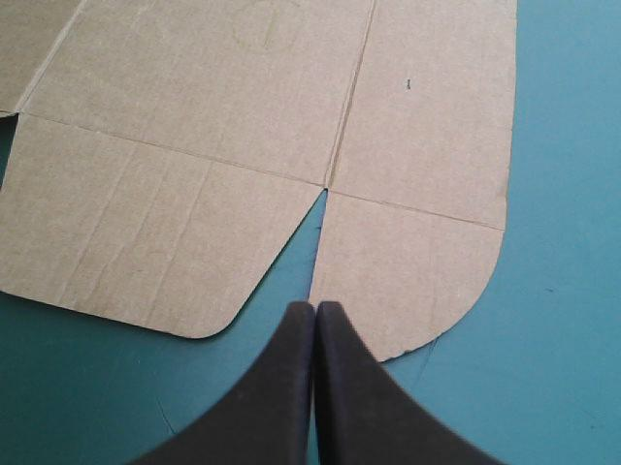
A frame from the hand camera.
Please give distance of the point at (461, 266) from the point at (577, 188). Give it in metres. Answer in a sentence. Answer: It comes to 0.091 meters.
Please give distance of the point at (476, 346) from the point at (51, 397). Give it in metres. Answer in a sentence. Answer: It comes to 0.197 meters.
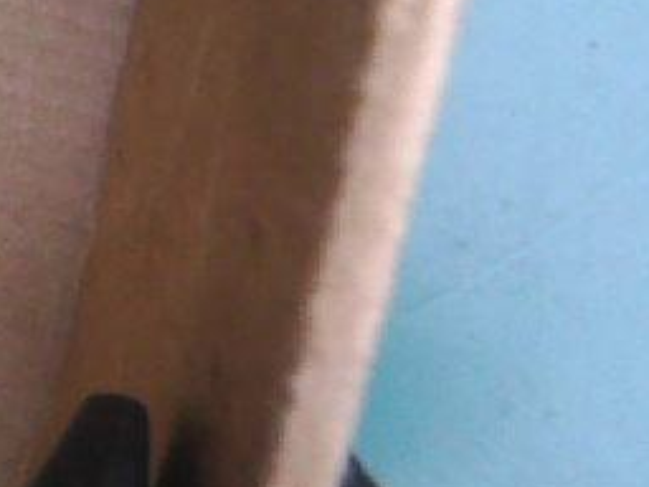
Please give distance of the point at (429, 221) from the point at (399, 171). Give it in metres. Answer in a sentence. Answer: It comes to 0.126 meters.
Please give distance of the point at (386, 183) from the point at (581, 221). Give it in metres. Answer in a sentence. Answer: It comes to 0.134 meters.
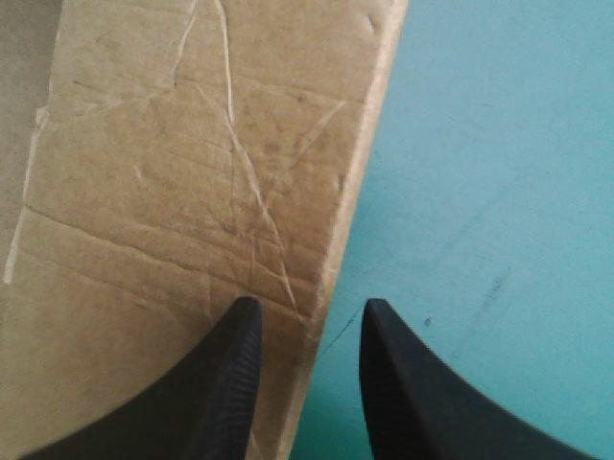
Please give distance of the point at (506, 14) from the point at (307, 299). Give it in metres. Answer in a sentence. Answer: It comes to 0.167 meters.
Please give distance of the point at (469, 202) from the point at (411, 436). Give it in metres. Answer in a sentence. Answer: It comes to 0.163 meters.
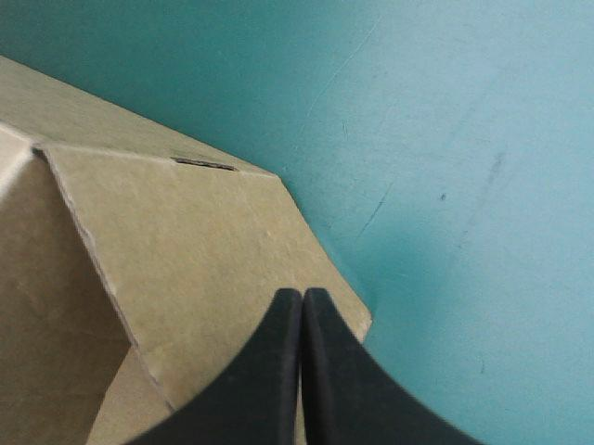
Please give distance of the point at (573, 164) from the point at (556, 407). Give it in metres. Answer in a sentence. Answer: It comes to 0.140 meters.
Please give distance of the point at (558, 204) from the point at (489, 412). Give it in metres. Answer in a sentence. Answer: It comes to 0.127 meters.
